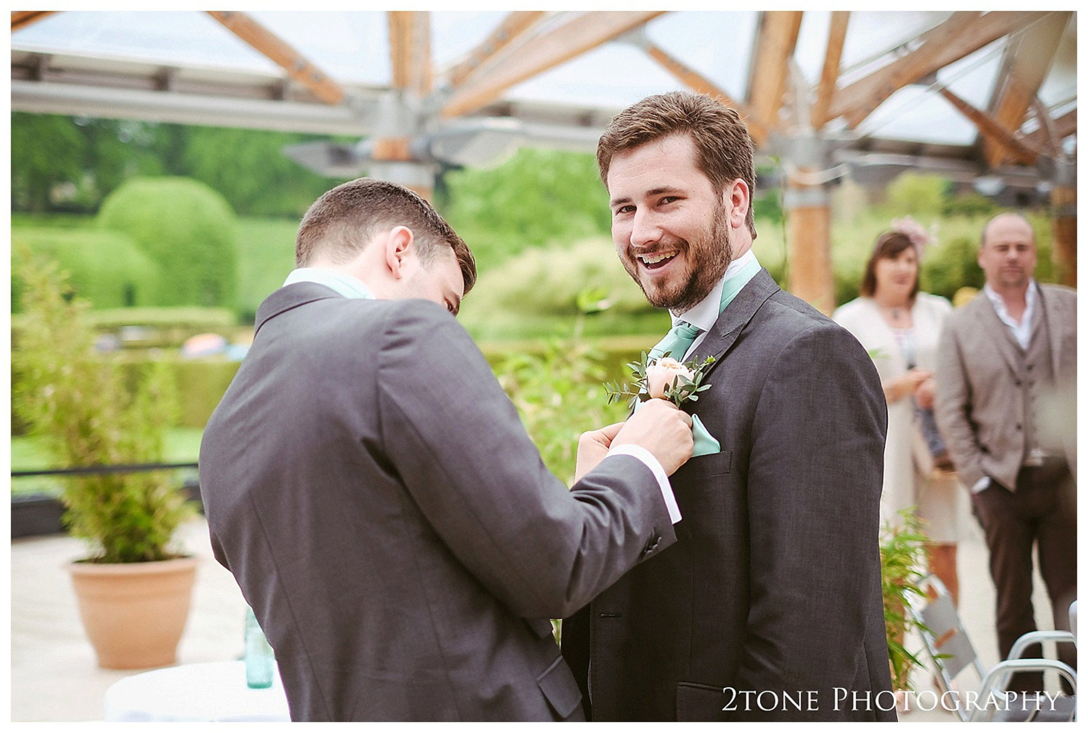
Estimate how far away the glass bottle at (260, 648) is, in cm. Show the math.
Edges: (250, 607), (250, 688)
Real size ≈ 19.1 cm
Size in the image = 688 - 607 = 81 px
Focal length ≈ 910 px
Depth = focal length × real size / size in the image = 910 × 19.1 / 81 = 214.6 cm
